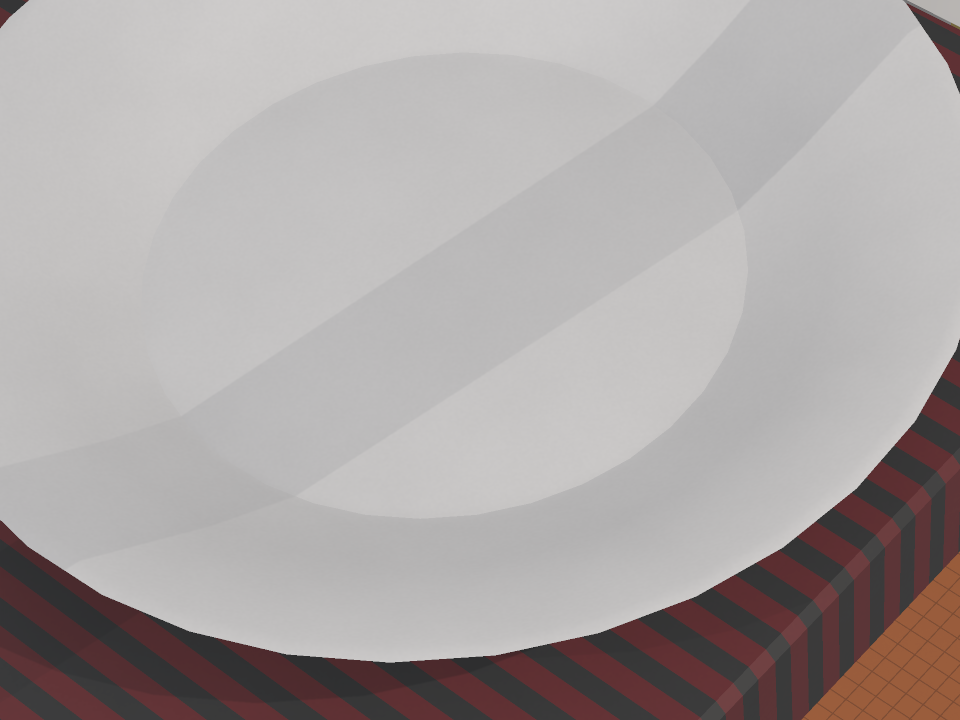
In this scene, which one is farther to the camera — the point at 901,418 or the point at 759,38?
the point at 759,38

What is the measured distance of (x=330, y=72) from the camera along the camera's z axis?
67.2cm

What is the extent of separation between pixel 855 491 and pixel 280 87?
0.478 ft

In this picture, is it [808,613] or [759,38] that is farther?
[759,38]

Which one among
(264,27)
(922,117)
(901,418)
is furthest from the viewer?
(264,27)

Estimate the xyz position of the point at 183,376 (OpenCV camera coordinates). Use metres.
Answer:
(-0.054, 0.003, 0.628)

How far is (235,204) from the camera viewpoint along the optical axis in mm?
653

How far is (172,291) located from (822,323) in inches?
4.78

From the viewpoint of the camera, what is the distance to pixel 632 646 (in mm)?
587

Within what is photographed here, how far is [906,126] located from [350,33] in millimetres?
115

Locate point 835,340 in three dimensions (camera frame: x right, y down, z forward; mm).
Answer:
(63, -3, 609)

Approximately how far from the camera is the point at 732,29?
66.0 centimetres

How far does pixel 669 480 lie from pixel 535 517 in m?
0.024

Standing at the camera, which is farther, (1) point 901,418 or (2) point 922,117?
(2) point 922,117

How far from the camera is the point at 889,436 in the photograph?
0.582 metres

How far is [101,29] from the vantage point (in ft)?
2.187

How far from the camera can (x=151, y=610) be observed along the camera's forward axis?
572mm

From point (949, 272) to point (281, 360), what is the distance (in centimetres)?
12.2

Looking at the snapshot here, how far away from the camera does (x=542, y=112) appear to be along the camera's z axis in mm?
661

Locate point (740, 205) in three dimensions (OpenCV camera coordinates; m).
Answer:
(0.049, -0.029, 0.642)

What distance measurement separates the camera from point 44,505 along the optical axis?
1.941 feet

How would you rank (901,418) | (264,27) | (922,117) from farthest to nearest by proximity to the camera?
(264,27) > (922,117) > (901,418)

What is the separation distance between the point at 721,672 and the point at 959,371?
7.7cm
